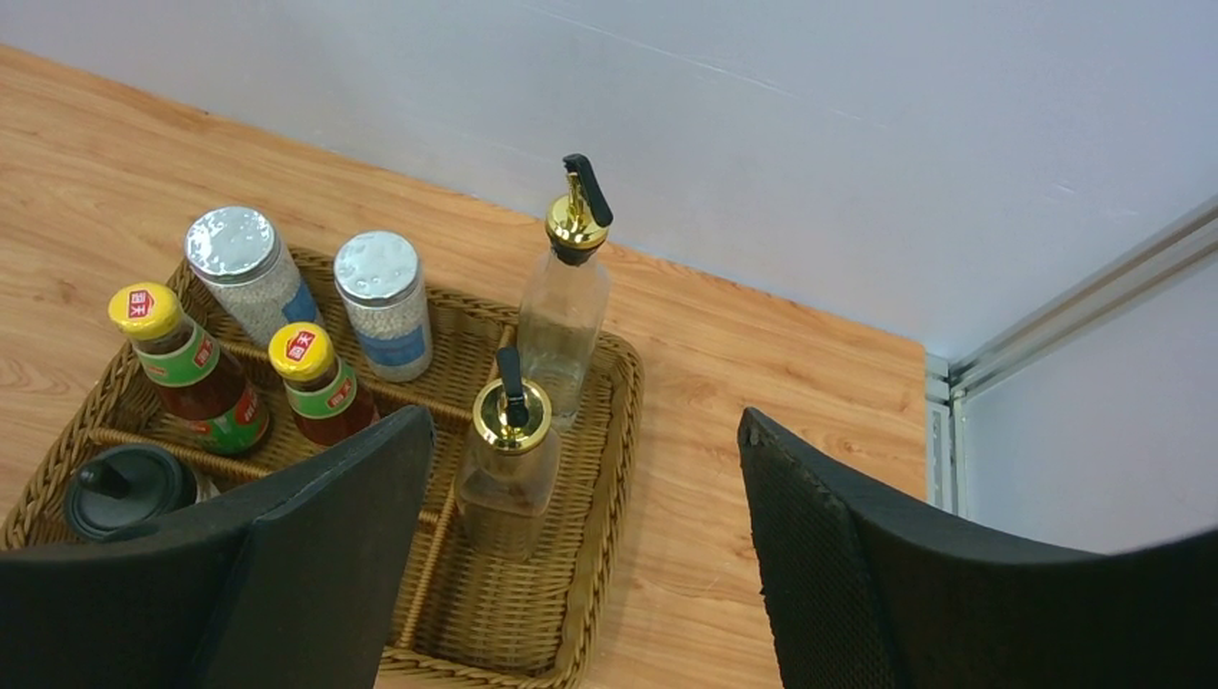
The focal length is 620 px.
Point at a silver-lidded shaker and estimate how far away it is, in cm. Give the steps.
Pixel: (239, 257)
Opposite edges: (216, 299), (289, 253)
Span in pixels = sqrt((289 - 216)^2 + (299 - 253)^2) = 86 px
True span ≈ 5.9 cm
Distance from the camera = focal length * true span / span in pixels = 620 * 5.9 / 86 = 42.5 cm
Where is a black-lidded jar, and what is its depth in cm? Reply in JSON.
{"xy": [132, 484], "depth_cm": 36.7}
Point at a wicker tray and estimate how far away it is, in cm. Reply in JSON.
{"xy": [493, 617], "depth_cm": 47.3}
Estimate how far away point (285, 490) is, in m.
0.092
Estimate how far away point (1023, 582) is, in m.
0.045
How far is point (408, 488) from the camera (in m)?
0.132
